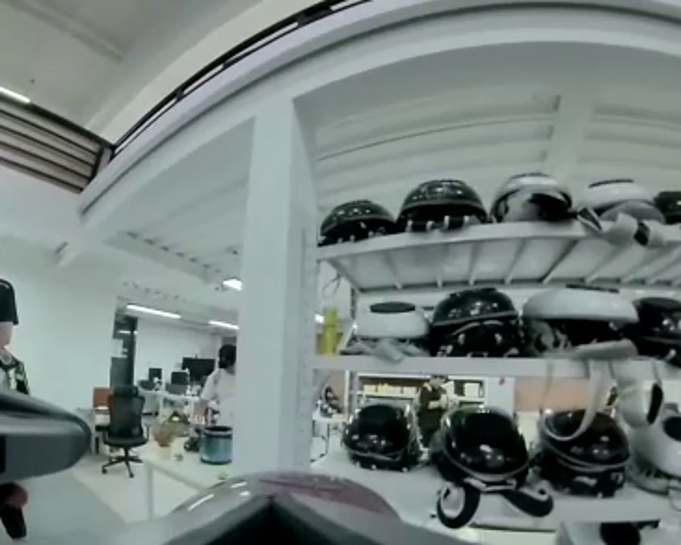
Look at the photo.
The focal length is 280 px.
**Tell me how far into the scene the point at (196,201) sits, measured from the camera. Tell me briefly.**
Somewhere near 7.8 feet.

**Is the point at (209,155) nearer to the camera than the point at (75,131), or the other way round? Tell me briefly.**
Going with the point at (209,155).

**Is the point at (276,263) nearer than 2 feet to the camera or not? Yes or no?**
no

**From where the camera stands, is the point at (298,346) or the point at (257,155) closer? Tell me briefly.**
the point at (298,346)

